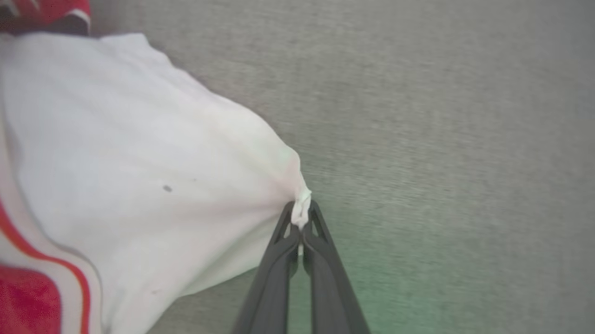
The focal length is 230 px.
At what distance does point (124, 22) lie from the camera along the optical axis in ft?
0.39

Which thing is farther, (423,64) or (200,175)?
(423,64)

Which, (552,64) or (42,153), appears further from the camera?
(552,64)

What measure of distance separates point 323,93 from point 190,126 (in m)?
0.07

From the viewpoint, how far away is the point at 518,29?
14.1 cm

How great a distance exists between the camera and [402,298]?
0.350ft

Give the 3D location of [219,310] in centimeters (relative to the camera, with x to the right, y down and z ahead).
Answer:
(-3.3, 6.3, 9.9)

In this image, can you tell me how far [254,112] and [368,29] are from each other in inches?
3.14

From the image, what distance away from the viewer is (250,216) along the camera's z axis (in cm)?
9.9

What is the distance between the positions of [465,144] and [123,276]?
0.564 feet

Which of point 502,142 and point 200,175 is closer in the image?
point 200,175

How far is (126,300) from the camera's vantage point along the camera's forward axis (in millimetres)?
92

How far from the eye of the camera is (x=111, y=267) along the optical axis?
94 mm

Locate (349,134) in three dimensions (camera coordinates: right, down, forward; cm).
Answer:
(2.6, -1.6, 11.6)

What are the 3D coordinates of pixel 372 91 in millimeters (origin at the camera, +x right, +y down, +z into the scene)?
(39, -39, 120)

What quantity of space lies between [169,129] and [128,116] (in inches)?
0.76

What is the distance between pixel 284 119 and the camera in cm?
11.4

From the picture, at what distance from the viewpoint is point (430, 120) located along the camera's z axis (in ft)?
0.40

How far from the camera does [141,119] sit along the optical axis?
100 millimetres

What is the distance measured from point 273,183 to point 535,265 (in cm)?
14.2

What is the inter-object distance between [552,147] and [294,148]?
14.8 cm
